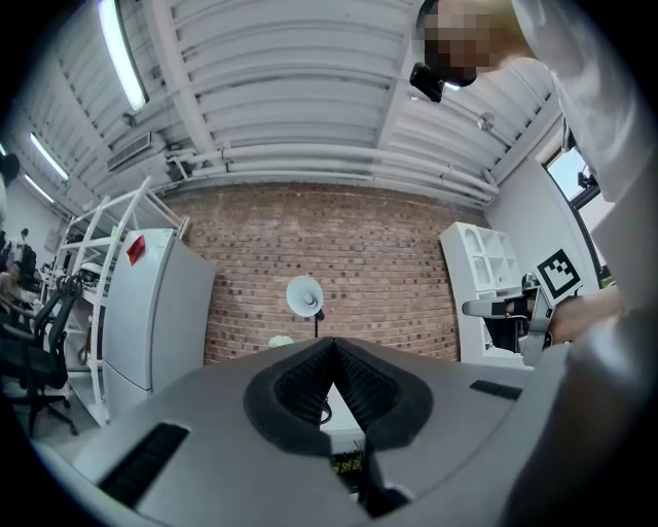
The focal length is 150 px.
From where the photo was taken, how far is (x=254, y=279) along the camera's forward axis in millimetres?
1156

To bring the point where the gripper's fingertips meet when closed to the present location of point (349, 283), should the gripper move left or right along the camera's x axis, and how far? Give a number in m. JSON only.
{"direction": "right", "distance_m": 0.137}

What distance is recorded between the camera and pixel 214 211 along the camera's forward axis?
135.3 centimetres

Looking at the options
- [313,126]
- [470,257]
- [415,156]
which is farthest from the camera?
[415,156]

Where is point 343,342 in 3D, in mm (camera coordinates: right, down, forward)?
(9, 56, 101)

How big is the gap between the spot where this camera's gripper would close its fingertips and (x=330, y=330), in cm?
106.9

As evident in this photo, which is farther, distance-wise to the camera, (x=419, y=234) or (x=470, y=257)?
(x=419, y=234)

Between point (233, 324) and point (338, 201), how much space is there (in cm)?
145.9

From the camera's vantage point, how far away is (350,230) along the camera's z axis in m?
1.41

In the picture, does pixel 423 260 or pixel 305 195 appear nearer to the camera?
pixel 423 260

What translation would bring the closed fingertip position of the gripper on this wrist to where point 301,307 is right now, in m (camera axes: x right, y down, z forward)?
(-0.122, 0.126, 0.476)

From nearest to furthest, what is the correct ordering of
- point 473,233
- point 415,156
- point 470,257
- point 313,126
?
point 470,257 → point 473,233 → point 313,126 → point 415,156

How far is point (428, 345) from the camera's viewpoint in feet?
3.54

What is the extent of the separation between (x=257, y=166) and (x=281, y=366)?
1.72m

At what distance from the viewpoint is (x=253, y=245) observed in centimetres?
125.8

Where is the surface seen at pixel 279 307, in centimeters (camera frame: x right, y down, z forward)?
(-38.6, 34.3, 110.1)

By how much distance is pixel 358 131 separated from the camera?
1360 millimetres

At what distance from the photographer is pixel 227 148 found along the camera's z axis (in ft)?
3.65

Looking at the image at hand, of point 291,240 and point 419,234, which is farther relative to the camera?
point 419,234

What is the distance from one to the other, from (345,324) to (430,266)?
0.98 meters

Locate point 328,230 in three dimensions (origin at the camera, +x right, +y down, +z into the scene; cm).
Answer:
(-2.2, -28.5, 138.5)

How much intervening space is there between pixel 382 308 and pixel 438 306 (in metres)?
0.56

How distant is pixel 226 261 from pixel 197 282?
14.00 inches

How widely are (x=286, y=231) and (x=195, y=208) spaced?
114.4 centimetres

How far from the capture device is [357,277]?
4.088 feet

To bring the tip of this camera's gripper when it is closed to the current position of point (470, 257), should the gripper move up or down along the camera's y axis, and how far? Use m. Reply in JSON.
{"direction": "up", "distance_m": 0.084}

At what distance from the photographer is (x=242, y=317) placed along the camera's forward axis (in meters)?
1.04
